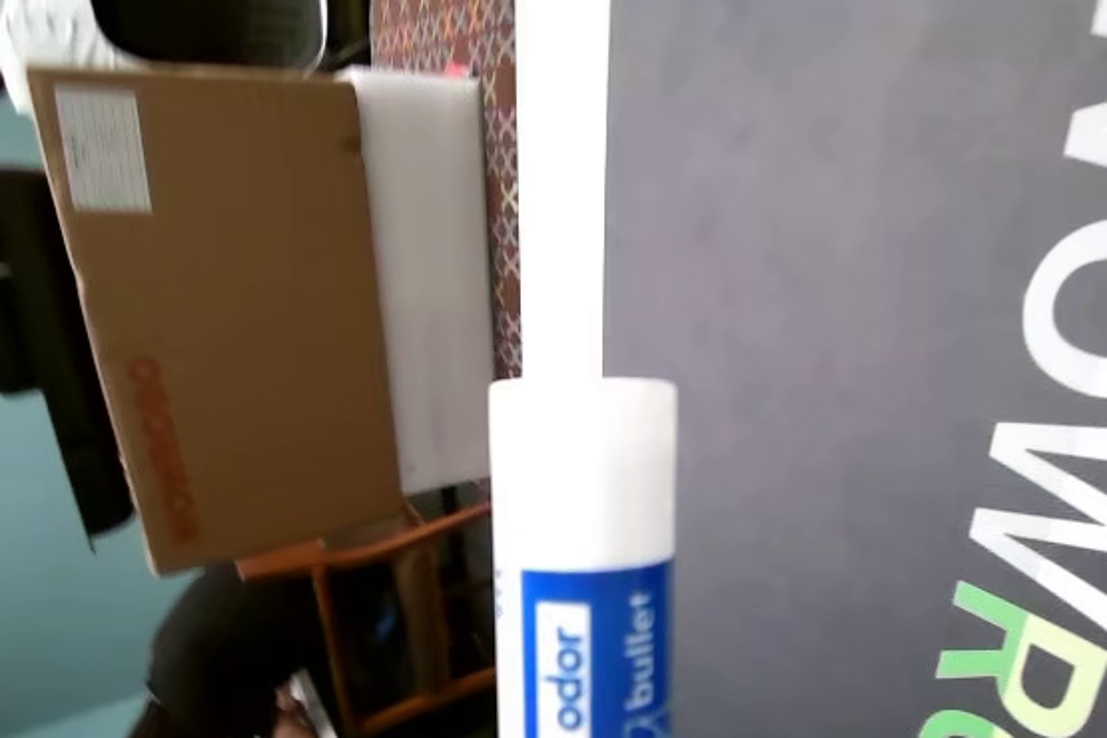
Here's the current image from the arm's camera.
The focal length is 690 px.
How long is the cardboard box in reality?
Answer:
37.7 centimeters
For this photo, is the cardboard box or the blue marker closer to the camera?
Answer:
the blue marker
